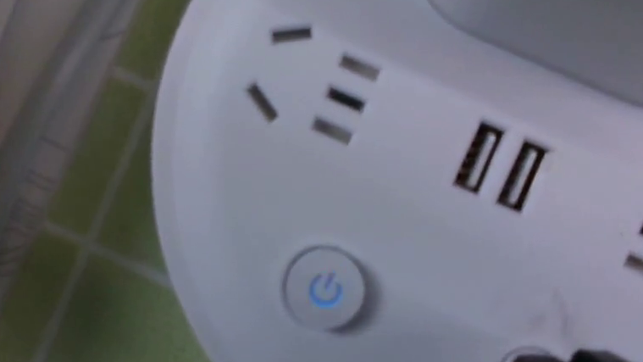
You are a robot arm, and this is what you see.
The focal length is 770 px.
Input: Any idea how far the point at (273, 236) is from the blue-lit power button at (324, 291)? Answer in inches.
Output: The distance is about 0.6 in.
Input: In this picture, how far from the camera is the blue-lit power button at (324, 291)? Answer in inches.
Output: Estimated at 5.6 in.
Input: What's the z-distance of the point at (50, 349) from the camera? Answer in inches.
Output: About 6.8 in from the camera.
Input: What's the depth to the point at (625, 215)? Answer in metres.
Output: Depth: 0.144 m.
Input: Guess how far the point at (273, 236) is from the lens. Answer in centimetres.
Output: Around 14.3 cm.
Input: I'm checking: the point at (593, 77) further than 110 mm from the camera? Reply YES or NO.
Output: YES
